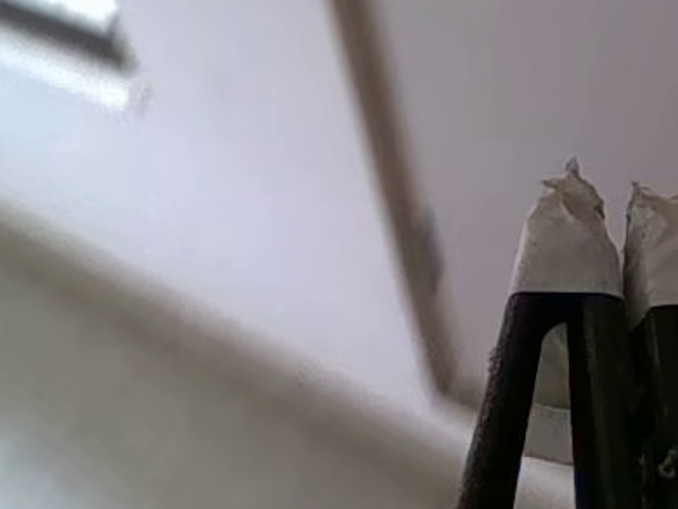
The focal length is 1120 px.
Which one is more distant from the lens: the point at (2, 329) or the point at (467, 222)? Reply in plain English.
Of the point at (2, 329) and the point at (467, 222), the more distant from the viewpoint is the point at (2, 329).
What's the depth to the point at (417, 239) in metres? Reply in plain English.
The picture puts the point at (417, 239) at a depth of 1.31 m.
In terms of distance from the camera, by what margin does the point at (128, 208) exceed the point at (358, 85) in metres? Reply in plain English.
Behind the point at (358, 85), at a greater camera distance, sits the point at (128, 208), by 0.56 m.
What's the distance between the point at (2, 329) and the point at (467, 222) in metres? Reply in plain English.
Measured point to point, the point at (2, 329) and the point at (467, 222) are 1.08 m apart.
Tell me the distance between the point at (128, 208) and the point at (234, 442). Measure in metres. Reply in plain English.
A string stretched from the point at (128, 208) to the point at (234, 442) would measure 0.38 m.
Check: the point at (234, 442) nearer than 3 m to camera?
yes
